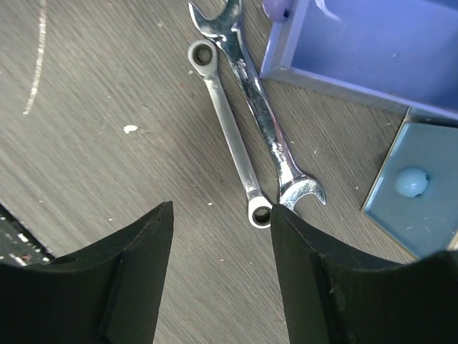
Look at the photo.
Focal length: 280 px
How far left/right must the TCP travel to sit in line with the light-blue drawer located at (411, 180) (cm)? 11.4 cm right to line up with the light-blue drawer located at (411, 180).
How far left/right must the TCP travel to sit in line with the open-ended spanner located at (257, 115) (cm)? 2.5 cm right to line up with the open-ended spanner located at (257, 115).
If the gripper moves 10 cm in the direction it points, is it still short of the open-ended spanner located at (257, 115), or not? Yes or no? No.
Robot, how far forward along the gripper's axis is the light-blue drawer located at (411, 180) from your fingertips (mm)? Looks like 22 mm.
